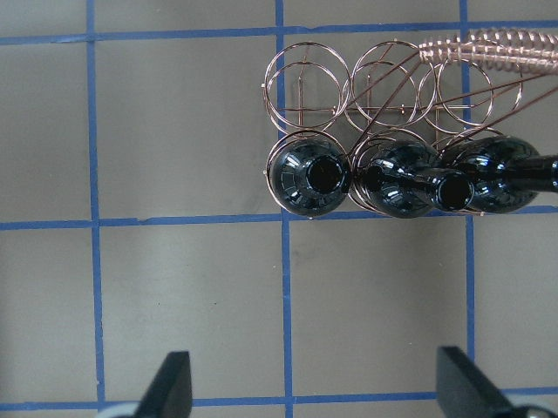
point-to-point distance the wine basket located at x=302, y=83–point x=208, y=228:
22.1 centimeters
lens-to-wine basket located at x=302, y=83 distance:
51.3 centimeters
true distance point x=28, y=80 to point x=372, y=245:
48.9 centimeters
point x=372, y=245 z distance from camera:
51.8 centimeters
sensor-to-point x=28, y=80 distance:
51.3 centimeters
range to point x=94, y=203:
51.7 centimeters
